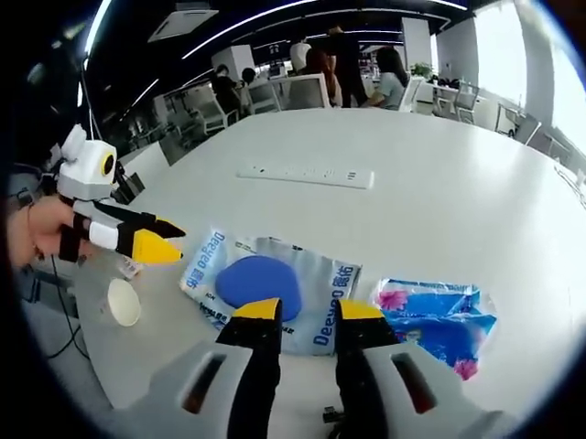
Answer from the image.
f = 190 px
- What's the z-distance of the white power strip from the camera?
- Looks like 382 millimetres.
